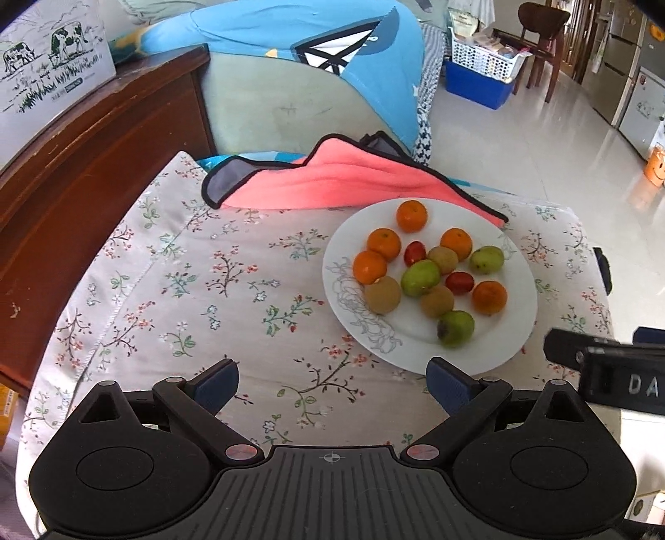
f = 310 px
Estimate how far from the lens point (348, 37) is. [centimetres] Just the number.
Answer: 28.0
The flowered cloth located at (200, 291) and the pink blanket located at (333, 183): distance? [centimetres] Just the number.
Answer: 18.7
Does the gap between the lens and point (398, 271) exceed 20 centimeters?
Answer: Yes.
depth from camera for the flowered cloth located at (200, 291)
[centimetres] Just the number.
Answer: 27.8
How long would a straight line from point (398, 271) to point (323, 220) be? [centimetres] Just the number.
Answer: 10.7
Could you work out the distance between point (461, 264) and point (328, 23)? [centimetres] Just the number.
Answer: 32.0
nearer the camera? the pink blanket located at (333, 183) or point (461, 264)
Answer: point (461, 264)
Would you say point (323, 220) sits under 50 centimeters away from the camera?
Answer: Yes.
